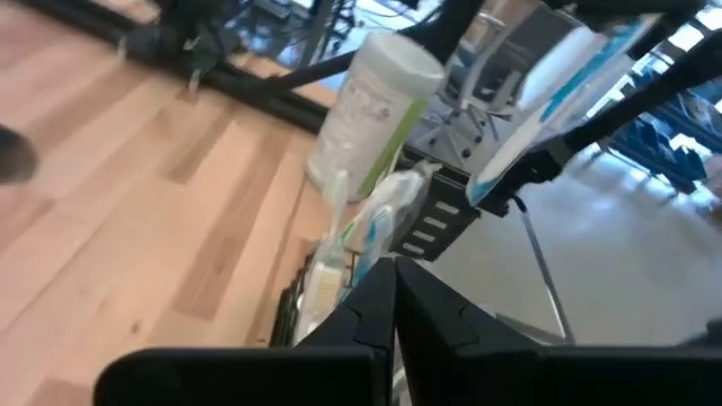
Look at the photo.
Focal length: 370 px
The width across the white round container works out to 4 inches.
The span of the white round container along its longest direction is 7 inches.
Measured from the camera, the white round container is 16 inches away.
